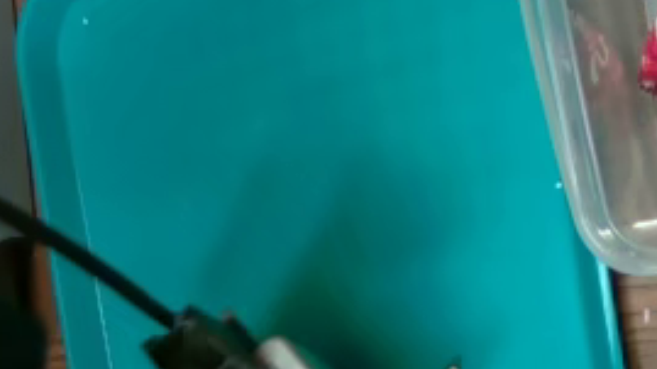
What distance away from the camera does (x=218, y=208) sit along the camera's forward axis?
1.363ft

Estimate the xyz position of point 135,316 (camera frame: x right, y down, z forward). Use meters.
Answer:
(-0.102, 0.072, 0.447)

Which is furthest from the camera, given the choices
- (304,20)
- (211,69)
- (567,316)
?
(211,69)

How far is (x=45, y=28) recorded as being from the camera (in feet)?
1.547

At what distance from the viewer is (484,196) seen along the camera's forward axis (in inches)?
13.10

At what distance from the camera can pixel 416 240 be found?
0.351 m

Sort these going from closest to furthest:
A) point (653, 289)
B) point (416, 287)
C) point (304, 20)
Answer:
1. point (653, 289)
2. point (416, 287)
3. point (304, 20)

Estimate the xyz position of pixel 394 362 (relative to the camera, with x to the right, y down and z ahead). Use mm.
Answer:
(30, 81, 357)

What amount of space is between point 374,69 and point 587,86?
159 mm

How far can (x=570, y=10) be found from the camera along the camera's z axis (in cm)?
21.6

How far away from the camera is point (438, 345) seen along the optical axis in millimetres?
344

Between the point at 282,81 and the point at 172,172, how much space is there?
8.2cm

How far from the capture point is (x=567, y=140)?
0.209 m

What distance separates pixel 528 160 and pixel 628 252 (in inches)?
4.94

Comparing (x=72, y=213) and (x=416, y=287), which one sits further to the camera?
(x=72, y=213)

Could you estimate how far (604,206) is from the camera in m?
0.205

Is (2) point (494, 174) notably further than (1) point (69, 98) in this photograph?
No

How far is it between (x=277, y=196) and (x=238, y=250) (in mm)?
36

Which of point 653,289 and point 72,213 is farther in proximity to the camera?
point 72,213

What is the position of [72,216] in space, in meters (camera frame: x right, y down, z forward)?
(-0.138, 0.019, 0.467)

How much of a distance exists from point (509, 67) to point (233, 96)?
0.146 metres

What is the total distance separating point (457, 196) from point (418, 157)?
2.6 centimetres

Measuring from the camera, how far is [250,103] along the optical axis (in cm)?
40.4
